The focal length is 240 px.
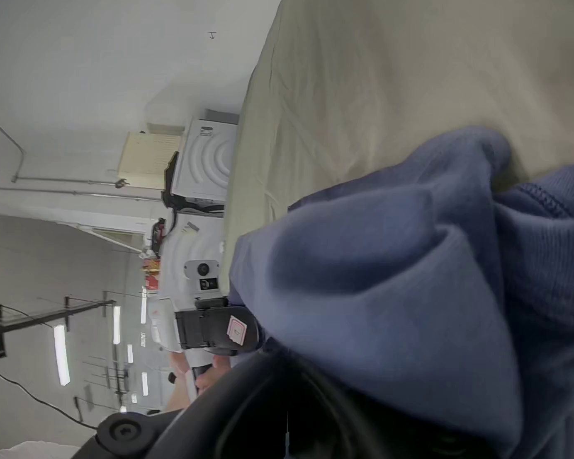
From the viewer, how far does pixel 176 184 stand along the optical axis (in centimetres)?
125.2

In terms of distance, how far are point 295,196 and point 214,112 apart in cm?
160.5

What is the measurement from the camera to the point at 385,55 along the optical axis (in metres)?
0.099

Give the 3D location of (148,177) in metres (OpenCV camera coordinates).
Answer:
(-0.967, -0.370, 1.446)

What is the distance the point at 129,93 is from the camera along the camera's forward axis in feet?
3.916

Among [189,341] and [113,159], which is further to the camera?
[113,159]

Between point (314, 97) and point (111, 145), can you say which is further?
point (111, 145)

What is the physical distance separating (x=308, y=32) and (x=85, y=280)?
687.1 cm

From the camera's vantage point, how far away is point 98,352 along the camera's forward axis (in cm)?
412.7

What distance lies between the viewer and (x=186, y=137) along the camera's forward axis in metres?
1.333

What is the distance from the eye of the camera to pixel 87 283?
4.492 meters

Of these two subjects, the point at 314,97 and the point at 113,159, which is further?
the point at 113,159

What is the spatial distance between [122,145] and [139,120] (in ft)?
1.751

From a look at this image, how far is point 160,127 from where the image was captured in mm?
1628

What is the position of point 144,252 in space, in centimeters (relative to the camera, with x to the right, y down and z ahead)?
(-98.5, 15.6, 142.9)

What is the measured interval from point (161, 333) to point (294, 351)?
0.210m

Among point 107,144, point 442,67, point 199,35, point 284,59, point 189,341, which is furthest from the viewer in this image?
point 107,144

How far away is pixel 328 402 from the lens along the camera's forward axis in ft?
0.193

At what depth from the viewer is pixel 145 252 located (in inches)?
56.46

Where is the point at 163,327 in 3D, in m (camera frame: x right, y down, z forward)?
(-0.138, 0.109, 0.224)

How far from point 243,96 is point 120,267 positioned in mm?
5685

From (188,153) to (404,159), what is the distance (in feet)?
4.762

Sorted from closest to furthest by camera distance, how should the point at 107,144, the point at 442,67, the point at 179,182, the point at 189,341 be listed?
1. the point at 442,67
2. the point at 189,341
3. the point at 179,182
4. the point at 107,144
